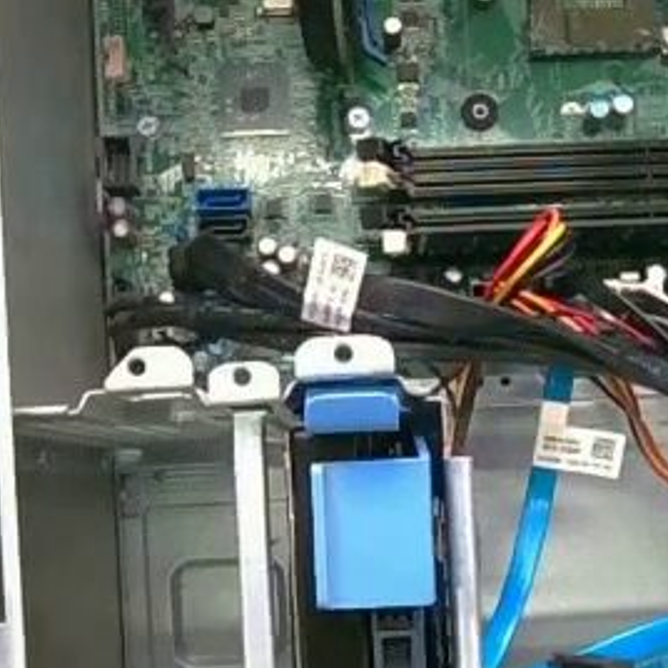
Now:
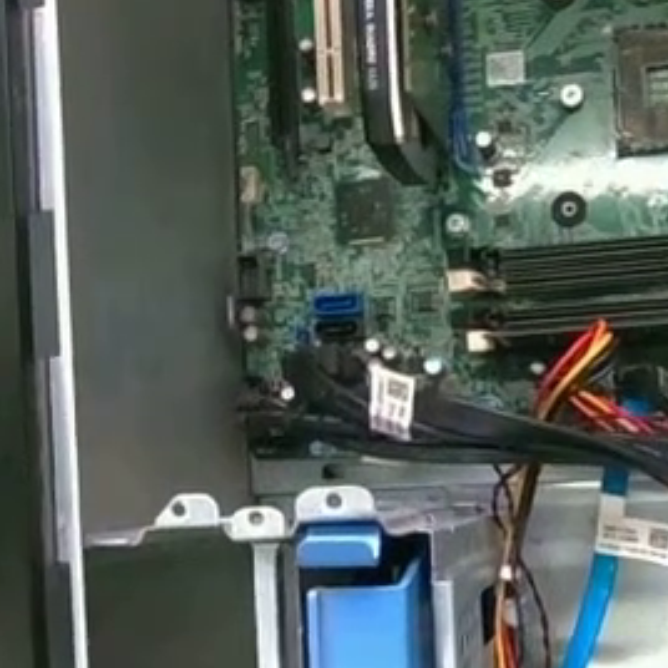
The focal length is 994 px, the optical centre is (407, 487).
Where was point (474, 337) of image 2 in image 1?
[391, 237]
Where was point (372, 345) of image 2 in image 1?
[267, 245]
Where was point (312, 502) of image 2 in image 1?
[314, 356]
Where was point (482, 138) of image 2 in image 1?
[391, 24]
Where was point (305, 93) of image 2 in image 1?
out of view
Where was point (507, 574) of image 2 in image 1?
hidden
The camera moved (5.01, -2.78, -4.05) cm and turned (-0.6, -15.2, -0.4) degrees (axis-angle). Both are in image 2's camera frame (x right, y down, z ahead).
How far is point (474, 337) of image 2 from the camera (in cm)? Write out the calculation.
Same point in image 1: (391, 237)
Lens distortion: small
Corrected for the turn = (391, 237) rotated by (0.6, 15.2, 0.4) degrees = (662, 218)
Parallax in x = 662 - 474 = 188 px
Pixels from centre = 662 - 407 = 255 px
Depth = (focal length * move right - pixels from centre * move ahead) / parallax = (994 * 5.01 - 255 * (-4.05)) / 188 = (4979.94 - (-1032.75)) / 188 = 6012.69 / 188 = 32.0 cm
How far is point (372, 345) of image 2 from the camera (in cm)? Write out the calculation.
Same point in image 1: (267, 245)
Lens distortion: small
Corrected for the turn = (267, 245) rotated by (0.6, 15.2, 0.4) degrees = (534, 234)
Parallax in x = 534 - 372 = 162 px
Pixels from centre = 534 - 407 = 127 px
Depth = (focal length * move right - pixels from centre * move ahead) / parallax = (994 * 5.01 - 127 * (-4.05)) / 162 = (4979.94 - (-514.35)) / 162 = 5494.29 / 162 = 33.9 cm
